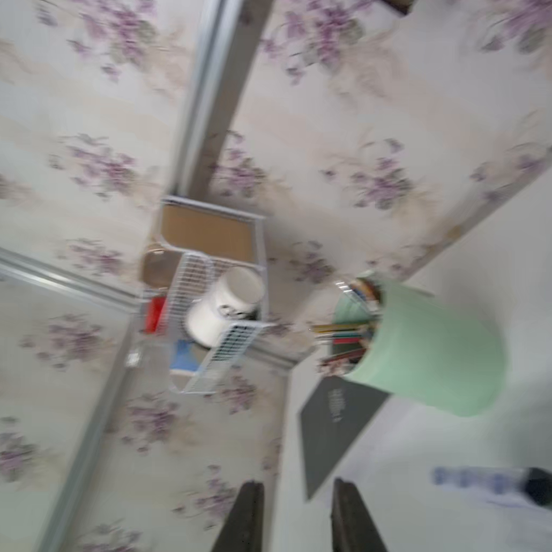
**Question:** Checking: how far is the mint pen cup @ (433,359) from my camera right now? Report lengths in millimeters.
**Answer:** Around 350 mm.

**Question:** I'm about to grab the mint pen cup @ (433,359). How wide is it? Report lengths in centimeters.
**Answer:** It's about 9.3 cm across.

